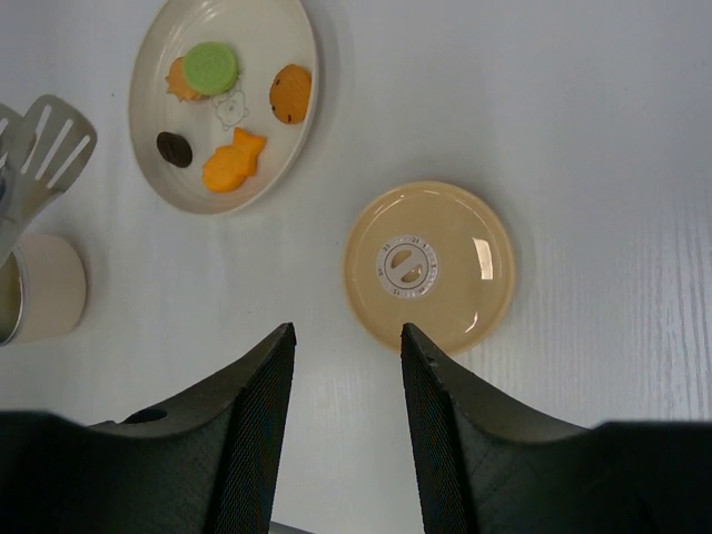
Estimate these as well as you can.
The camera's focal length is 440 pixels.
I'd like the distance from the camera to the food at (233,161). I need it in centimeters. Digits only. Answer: 34.6
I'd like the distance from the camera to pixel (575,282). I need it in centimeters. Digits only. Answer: 25.5
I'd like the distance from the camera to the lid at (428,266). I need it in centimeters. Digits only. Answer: 28.5
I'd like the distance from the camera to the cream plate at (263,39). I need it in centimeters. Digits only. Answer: 34.4
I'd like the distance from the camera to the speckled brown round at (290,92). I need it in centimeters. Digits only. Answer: 32.7
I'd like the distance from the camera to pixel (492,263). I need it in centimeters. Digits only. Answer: 26.6
